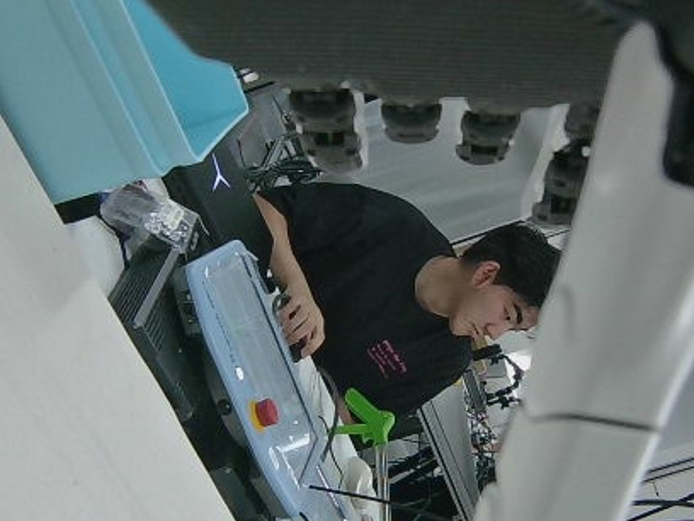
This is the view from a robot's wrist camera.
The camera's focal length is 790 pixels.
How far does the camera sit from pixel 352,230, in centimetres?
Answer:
164.9 cm
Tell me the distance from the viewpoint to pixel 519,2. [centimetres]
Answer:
7.9 cm
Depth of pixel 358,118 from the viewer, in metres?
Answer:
0.165 m
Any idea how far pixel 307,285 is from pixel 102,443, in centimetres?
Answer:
97.3 cm
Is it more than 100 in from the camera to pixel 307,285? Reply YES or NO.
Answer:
NO
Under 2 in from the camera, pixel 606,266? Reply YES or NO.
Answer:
NO
